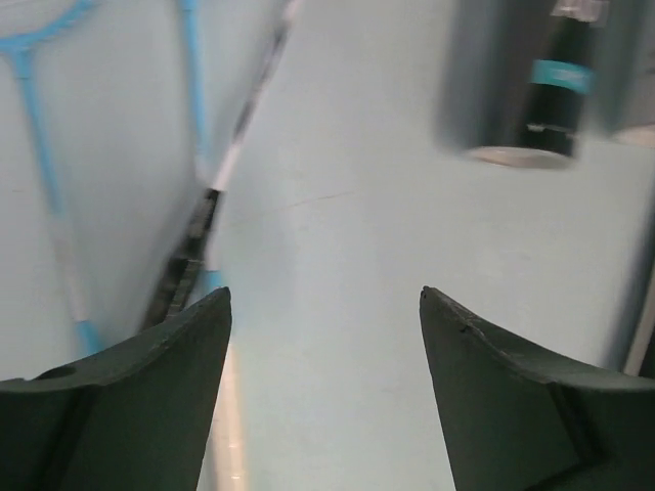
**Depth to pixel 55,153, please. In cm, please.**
Roughly 30.4 cm from the viewpoint.

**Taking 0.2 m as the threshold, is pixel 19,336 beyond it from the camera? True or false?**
true

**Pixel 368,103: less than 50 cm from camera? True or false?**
true

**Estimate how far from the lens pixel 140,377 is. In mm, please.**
Approximately 77 mm.

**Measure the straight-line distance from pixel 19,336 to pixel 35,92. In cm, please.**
Estimated: 19.3 cm.

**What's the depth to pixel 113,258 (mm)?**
Maybe 309 mm.

